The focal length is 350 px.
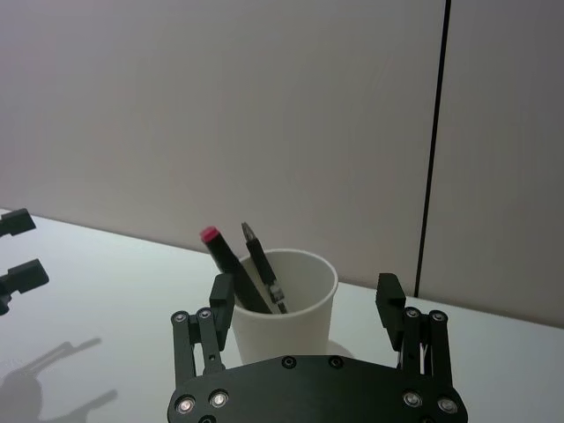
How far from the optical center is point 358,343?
0.349 meters

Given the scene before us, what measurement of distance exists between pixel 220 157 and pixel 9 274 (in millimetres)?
271

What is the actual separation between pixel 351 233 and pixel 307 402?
0.321 meters

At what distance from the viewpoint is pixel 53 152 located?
1.962 feet

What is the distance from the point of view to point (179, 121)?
0.457 m

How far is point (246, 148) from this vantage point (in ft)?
1.412

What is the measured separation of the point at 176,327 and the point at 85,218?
0.582 metres

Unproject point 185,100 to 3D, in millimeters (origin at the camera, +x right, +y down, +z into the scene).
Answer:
(-125, -142, 439)

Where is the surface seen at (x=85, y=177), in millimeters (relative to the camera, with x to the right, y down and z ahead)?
(-338, -58, 587)

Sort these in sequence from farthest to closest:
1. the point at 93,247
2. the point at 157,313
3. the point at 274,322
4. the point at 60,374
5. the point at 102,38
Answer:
the point at 93,247
the point at 102,38
the point at 157,313
the point at 60,374
the point at 274,322

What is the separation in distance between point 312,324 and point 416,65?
24.9 centimetres

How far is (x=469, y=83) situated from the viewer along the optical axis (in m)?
0.304

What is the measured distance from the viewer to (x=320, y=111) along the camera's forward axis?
1.222ft

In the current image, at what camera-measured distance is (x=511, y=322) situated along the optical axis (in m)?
0.364

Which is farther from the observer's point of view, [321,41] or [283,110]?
[283,110]

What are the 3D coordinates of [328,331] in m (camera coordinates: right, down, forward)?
(0.032, 0.087, 0.249)

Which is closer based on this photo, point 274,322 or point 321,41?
point 274,322

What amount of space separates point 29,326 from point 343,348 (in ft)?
1.173

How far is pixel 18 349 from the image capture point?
0.364m

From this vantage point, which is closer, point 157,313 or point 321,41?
point 321,41

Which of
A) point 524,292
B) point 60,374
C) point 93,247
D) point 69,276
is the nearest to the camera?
point 60,374

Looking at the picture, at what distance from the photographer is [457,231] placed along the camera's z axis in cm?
36.0

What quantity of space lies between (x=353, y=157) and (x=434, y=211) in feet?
0.333
